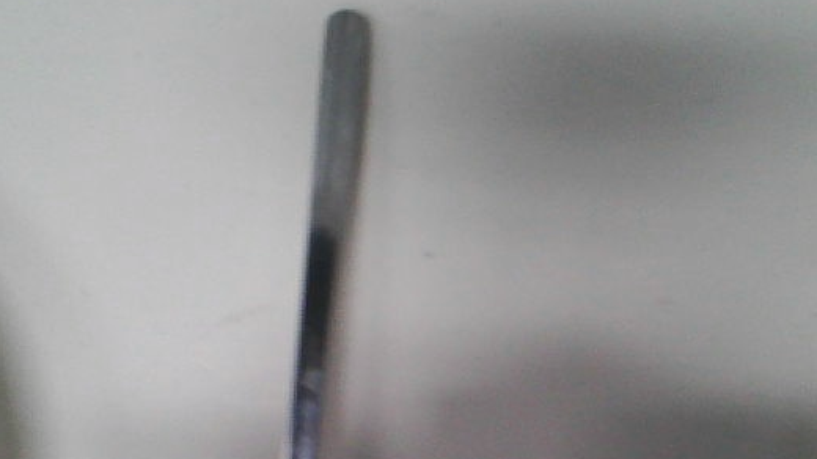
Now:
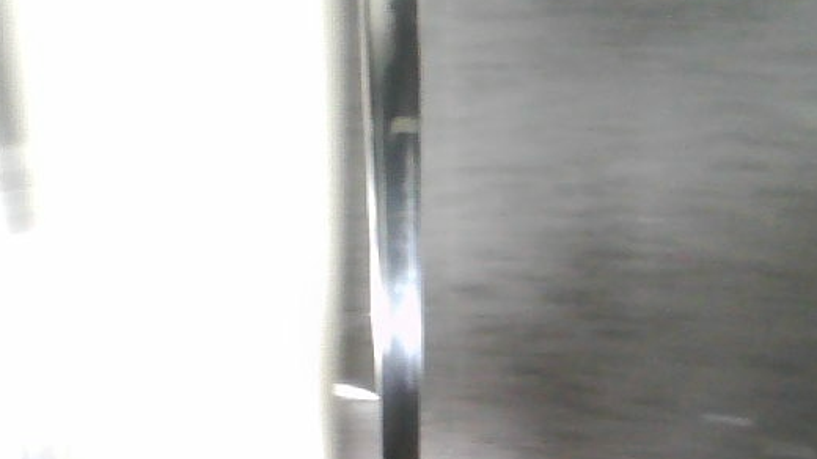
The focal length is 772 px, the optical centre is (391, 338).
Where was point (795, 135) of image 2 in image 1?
out of view
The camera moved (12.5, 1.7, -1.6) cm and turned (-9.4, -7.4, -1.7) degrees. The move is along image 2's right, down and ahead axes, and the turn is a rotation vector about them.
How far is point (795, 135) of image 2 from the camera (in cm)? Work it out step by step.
In image 1: out of view, so can't triangulate
Depth ~ 15.4 cm
